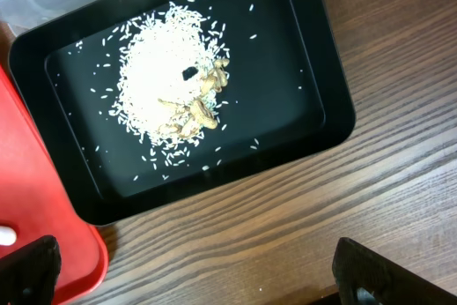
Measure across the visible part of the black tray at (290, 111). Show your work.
Actual size ≈ 27.0 cm
Edge pixels: (40, 132), (331, 32)
Size in pixels = √((331 - 40)² + (132 - 32)²) = 308 px
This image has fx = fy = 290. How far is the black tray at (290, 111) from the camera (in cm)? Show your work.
Distance = focal length × actual size / size in pixels = 290 × 27.0 / 308 = 25.4 cm
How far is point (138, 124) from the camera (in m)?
0.289
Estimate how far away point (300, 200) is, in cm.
29.9
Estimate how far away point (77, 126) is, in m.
0.294
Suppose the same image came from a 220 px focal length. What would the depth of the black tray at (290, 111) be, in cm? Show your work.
Distance = focal length × actual size / size in pixels = 220 × 27.0 / 308 = 19.3 cm
